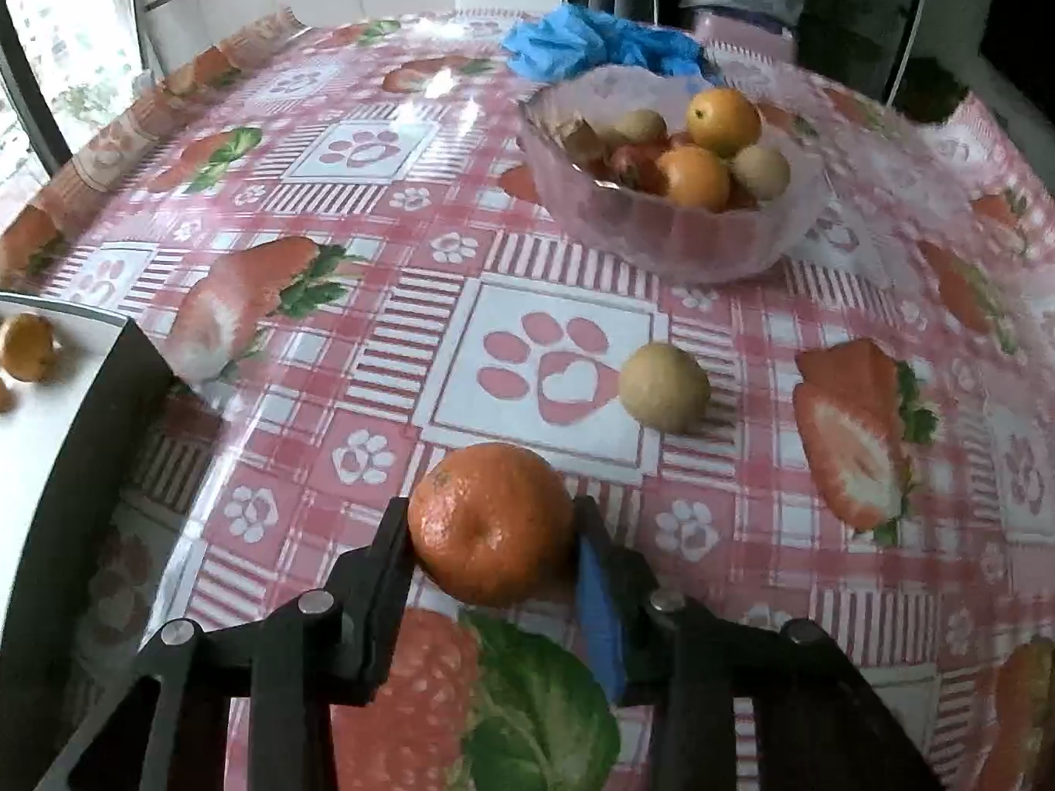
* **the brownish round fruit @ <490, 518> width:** 3.6cm
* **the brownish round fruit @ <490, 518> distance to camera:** 9.8cm
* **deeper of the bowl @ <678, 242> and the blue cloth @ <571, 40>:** The blue cloth
